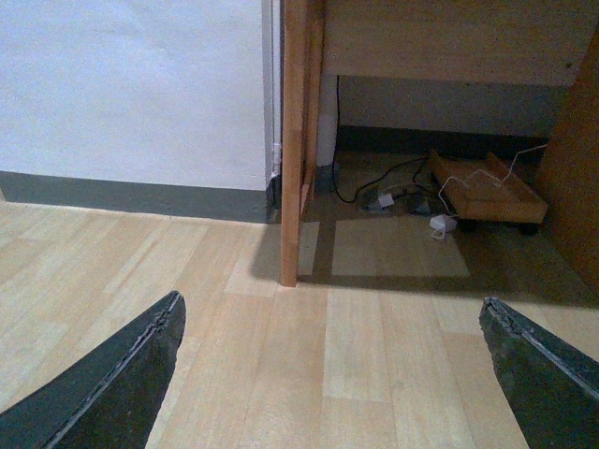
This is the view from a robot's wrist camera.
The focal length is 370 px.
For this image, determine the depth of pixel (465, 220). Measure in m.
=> 1.164
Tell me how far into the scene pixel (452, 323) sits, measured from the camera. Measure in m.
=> 0.800
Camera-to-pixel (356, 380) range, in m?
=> 0.671
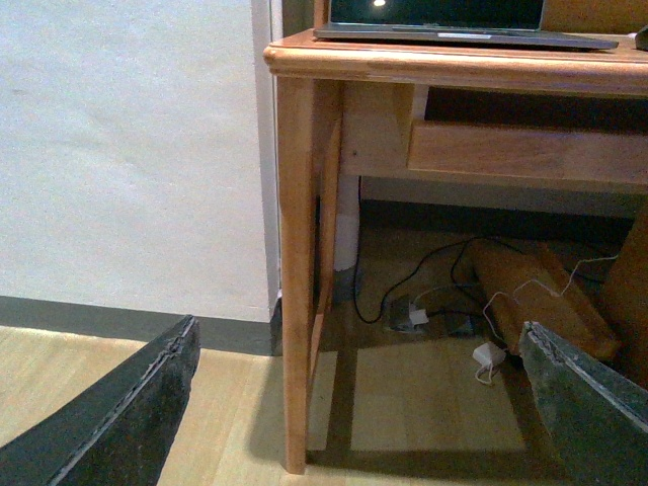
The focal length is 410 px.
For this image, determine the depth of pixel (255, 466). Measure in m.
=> 0.766
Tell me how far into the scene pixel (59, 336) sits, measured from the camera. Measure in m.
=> 1.023
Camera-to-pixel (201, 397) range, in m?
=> 0.891
